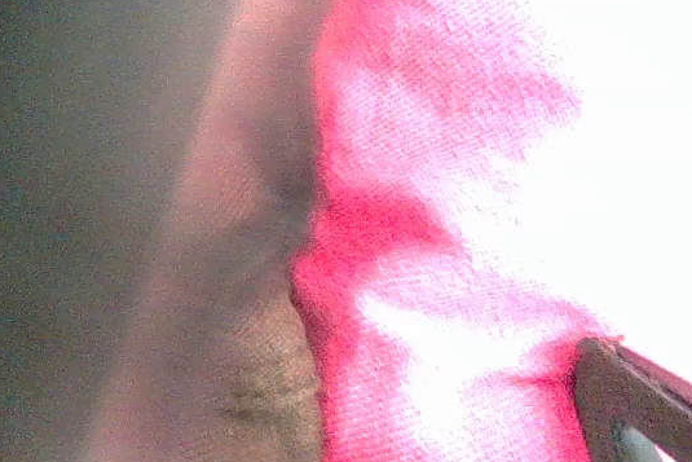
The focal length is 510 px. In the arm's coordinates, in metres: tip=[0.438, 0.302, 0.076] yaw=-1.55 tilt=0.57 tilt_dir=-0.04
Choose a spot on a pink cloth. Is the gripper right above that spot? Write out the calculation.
Pink cloth: pixel (421, 259)
Where the gripper would land: (330, 361)
Offset right in the picture ≈ 0.018 m
Offset up in the picture ≈ 0.020 m
Picture right, in the arm's axes = (cos(yaw), sin(yaw)) = (cos(-1.55), sin(-1.55)) = (0.021, -1.000)
Picture up, in the arm's axes = (-sin(yaw), cos(yaw)) = (1.000, 0.021)
Move = offset right × picture right + offset up × picture up = 0.018 × (0.021, -1.000) + 0.020 × (1.000, 0.021) = (0.020, -0.018) m
New position = tip + move = (0.438, 0.302) + (0.020, -0.018) = (0.458, 0.284) m
Length of the move = √(0.020² + (-0.018)²) = 0.027 m
Lined up (within 0.02 m)? 0.027 ≥ 0.02, so no
